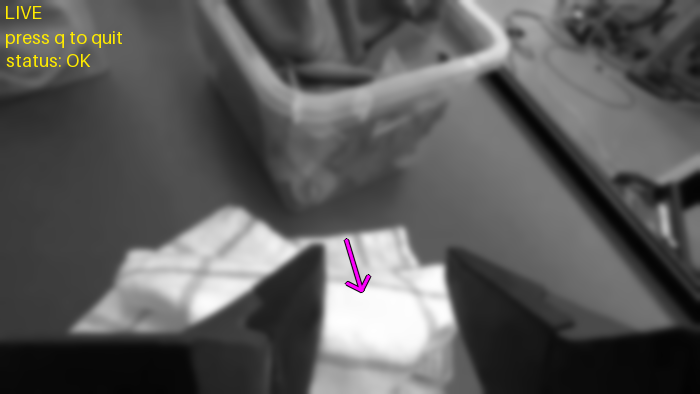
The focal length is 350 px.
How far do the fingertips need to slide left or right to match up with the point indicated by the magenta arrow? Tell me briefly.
About 7 mm left, I think.
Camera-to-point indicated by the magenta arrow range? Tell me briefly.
Around 211 mm.
